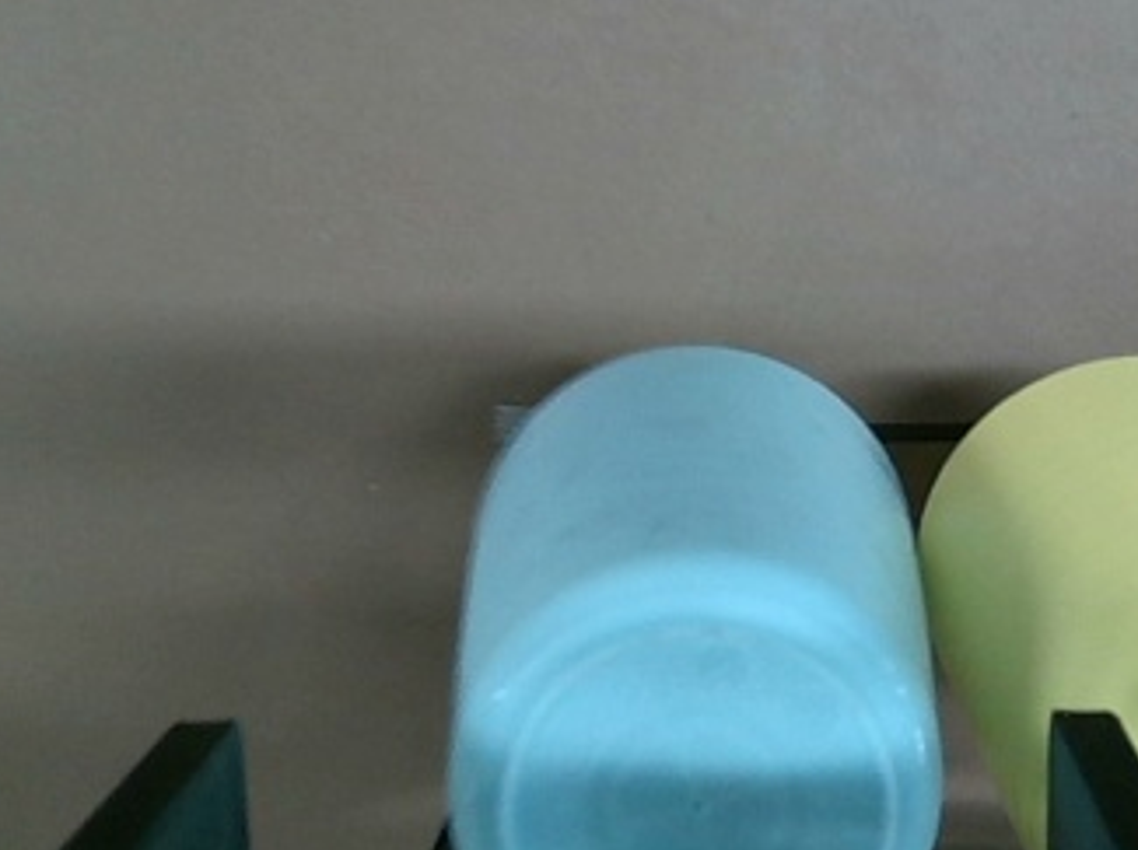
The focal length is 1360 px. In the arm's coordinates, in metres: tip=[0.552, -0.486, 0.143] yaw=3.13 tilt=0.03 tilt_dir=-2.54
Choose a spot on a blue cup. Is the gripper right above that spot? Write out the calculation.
Blue cup: pixel (695, 687)
Where the gripper would land: (654, 741)
Offset right in the image: about 0.005 m
Offset up in the image: about 0.007 m
Image right, in the arm's axes = (cos(yaw), sin(yaw)) = (cos(3.13), sin(3.13)) = (-1.000, 0.012)
Image up, in the arm's axes = (-sin(yaw), cos(yaw)) = (-0.012, -1.000)
Move = offset right * image right + offset up * image up = 0.005 * (-1.000, 0.012) + 0.007 * (-0.012, -1.000) = (-0.005, -0.007) m
New position = tip + move = (0.552, -0.486) + (-0.005, -0.007) = (0.547, -0.493) m
Distance to move = sqrt((-0.005)^2 + (-0.007)^2) = 0.009 m
Lined up (within 0.02 m)? 0.009 < 0.02, so yes
